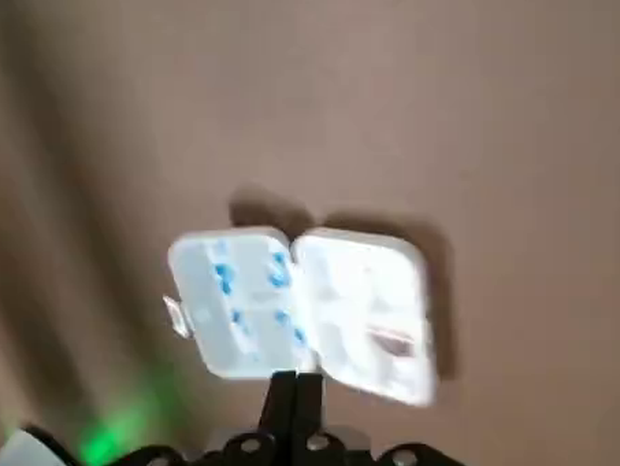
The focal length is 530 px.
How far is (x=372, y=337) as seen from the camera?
0.313 meters

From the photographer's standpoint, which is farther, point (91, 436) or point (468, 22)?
point (91, 436)

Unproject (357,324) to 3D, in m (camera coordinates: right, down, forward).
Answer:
(0.028, 0.053, 0.314)

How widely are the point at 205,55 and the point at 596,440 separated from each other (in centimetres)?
29.9

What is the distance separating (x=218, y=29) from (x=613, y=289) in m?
0.233

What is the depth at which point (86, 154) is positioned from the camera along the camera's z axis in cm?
39.0

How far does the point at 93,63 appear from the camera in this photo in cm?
33.7

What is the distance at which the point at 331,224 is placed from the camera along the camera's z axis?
0.303 metres

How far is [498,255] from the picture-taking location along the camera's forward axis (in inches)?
10.19

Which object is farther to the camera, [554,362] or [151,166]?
[151,166]

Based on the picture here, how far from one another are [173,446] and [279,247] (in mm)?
366

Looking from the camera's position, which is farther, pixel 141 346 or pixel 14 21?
pixel 141 346

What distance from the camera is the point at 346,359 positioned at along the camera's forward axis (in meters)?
0.331

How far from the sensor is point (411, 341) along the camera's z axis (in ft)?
0.976

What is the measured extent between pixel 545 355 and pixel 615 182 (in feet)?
0.345

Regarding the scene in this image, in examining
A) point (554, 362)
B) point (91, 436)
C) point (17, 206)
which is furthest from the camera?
point (91, 436)

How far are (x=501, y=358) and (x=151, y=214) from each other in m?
0.254

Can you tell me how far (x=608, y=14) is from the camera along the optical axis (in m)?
0.185

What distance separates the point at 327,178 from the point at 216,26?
9.9 cm

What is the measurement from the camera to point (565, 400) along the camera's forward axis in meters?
0.284

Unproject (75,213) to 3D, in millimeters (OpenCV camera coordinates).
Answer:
(-191, -17, 439)

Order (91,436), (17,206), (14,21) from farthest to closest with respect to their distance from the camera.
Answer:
(91,436), (17,206), (14,21)

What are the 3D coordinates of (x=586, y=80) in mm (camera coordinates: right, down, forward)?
(108, -60, 199)
